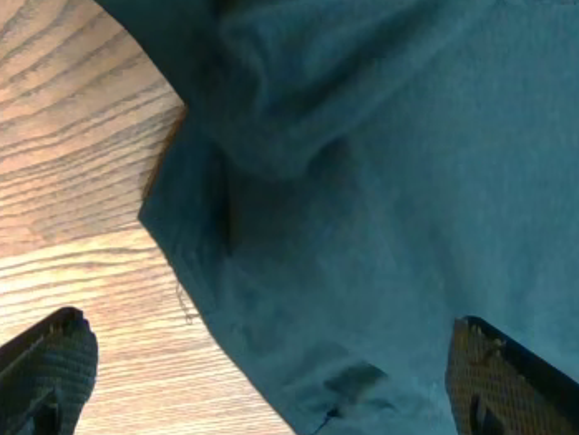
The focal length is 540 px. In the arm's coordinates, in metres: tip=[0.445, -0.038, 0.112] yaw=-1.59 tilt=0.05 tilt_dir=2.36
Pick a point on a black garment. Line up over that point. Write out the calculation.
Black garment: at (465, 34)
Going straight down, the gripper lands at: (280, 91)
Offset right in the picture ≈ 0.063 m
Offset up in the picture ≈ 0.022 m
Picture right, in the arm's axes = (cos(yaw), sin(yaw)) = (cos(-1.59), sin(-1.59)) = (-0.019, -1.000)
Picture up, in the arm's axes = (-sin(yaw), cos(yaw)) = (1.000, -0.019)
Move = offset right × picture right + offset up × picture up = 0.063 × (-0.019, -1.000) + 0.022 × (1.000, -0.019) = (0.021, -0.063) m
Target = tip + move = (0.445, -0.038) + (0.021, -0.063) = (0.466, -0.101) m
Distance to move = √(0.021² + (-0.063)²) = 0.066 m
Lined up before the move (within 0.02 m)? 0.066 ≥ 0.02, so no
